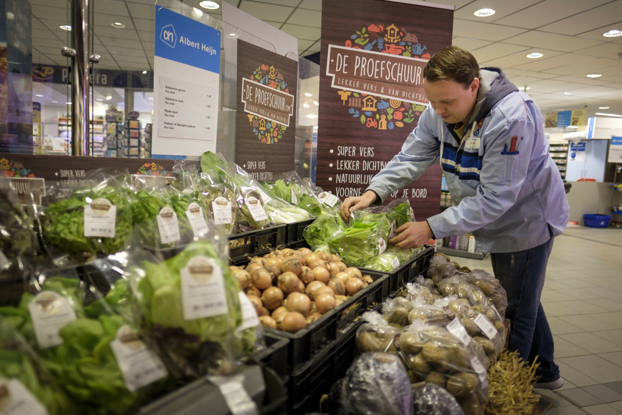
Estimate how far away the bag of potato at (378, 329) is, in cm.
117.3
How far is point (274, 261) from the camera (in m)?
1.320
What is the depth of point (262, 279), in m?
1.209
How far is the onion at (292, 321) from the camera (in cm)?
102.3
